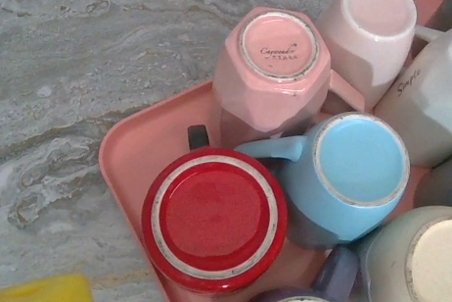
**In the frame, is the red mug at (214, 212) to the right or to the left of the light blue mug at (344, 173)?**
left

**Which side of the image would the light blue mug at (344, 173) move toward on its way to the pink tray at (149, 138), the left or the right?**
left

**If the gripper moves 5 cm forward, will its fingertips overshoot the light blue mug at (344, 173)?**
no

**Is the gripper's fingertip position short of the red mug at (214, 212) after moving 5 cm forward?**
yes

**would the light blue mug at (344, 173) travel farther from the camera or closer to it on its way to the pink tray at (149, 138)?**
farther

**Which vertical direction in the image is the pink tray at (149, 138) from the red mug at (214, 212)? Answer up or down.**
up

